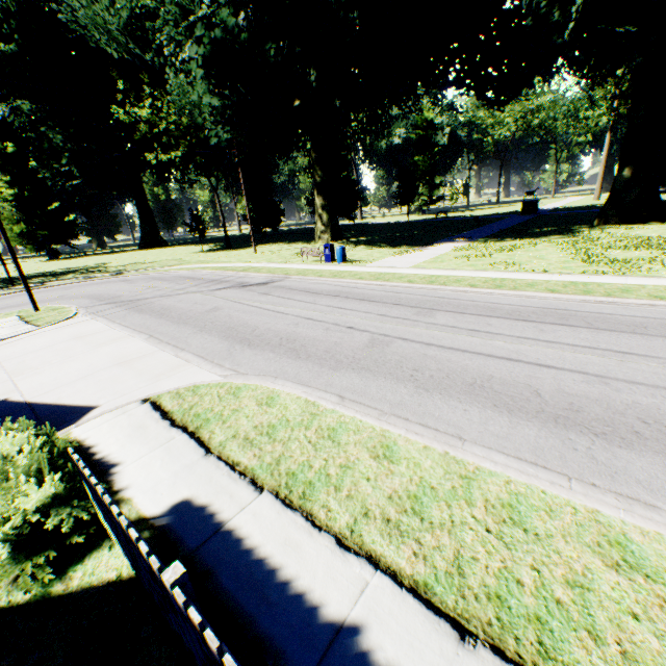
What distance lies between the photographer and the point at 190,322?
493 inches

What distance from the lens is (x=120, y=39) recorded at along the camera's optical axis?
74.9 feet

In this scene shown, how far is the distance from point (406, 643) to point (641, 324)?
9561 millimetres

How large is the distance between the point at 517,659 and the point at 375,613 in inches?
44.6

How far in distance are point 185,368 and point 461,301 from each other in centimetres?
911

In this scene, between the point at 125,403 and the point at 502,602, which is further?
the point at 125,403

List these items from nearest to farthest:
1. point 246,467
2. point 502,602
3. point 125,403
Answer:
point 502,602, point 246,467, point 125,403

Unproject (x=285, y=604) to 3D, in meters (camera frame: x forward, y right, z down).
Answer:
(3.13, -0.45, 2.55)

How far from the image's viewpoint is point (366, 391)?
6.72 metres

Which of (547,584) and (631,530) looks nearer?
(547,584)

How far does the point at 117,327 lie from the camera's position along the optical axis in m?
12.8

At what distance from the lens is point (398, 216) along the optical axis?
7319cm

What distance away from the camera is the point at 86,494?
445 cm

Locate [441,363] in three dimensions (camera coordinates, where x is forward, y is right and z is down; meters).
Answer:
(7.50, 2.45, 0.69)

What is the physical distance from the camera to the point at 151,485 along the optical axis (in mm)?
4734

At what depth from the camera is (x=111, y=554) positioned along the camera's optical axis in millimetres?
3902

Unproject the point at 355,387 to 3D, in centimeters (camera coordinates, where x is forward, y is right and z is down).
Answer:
(692, 46, 113)

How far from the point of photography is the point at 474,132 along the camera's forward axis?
7725cm

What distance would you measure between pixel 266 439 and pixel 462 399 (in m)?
3.58

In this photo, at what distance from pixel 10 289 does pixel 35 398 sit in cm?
2471

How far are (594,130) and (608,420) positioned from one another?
101 m

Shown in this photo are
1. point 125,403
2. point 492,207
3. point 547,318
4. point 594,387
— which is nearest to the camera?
point 594,387
